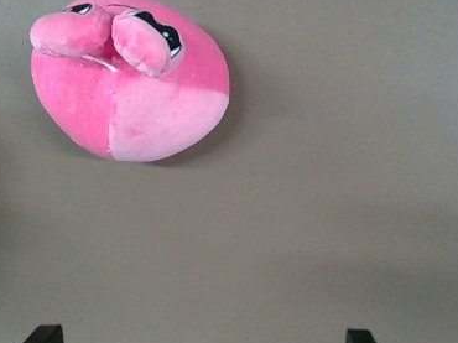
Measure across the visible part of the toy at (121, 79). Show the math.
Real size ≈ 17.0 cm
Endpoints: (50, 115), (208, 36)
Size in the image = √((208 − 50)² + (115 − 36)²) = 177 px
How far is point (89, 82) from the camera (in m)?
0.406
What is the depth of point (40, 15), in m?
0.525
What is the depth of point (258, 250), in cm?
56.6
